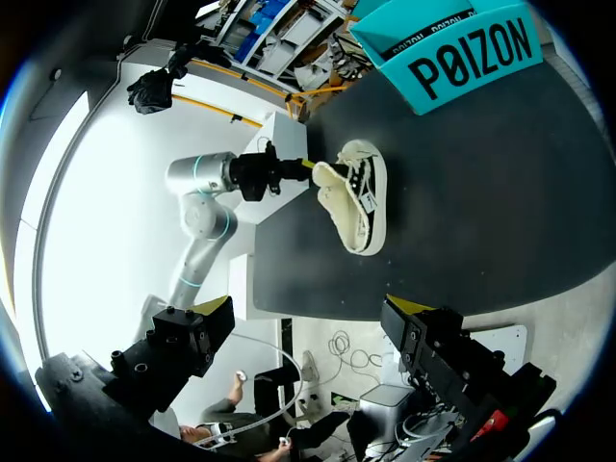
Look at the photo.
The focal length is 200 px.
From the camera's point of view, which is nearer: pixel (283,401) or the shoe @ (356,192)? The shoe @ (356,192) is in front.
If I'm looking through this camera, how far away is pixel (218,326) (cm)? 8.7 cm.
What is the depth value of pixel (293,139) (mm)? Estimated at 642 mm.
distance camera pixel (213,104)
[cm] Maybe 171.3 cm.
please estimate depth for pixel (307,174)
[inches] About 16.4 in from the camera.
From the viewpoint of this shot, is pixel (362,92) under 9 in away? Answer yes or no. no
